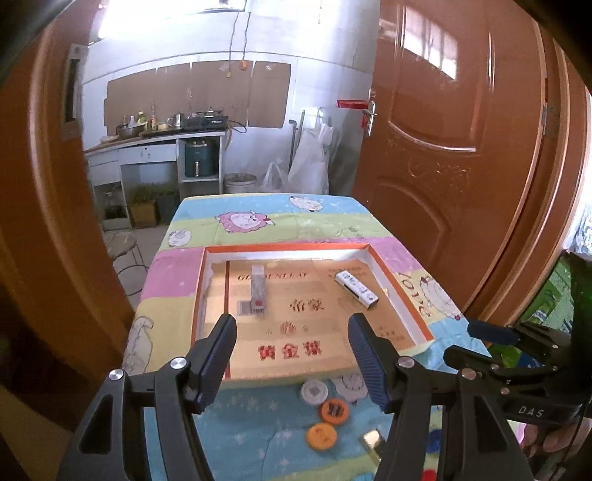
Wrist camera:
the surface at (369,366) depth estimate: 0.084 metres
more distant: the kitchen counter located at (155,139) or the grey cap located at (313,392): the kitchen counter
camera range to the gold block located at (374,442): 0.157 metres
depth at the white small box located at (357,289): 0.338 metres
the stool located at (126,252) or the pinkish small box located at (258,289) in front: the pinkish small box
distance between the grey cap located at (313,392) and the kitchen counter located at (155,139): 1.697 metres
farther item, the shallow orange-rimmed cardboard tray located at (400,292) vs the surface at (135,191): the surface at (135,191)
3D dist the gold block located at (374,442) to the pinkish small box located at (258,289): 0.237 metres
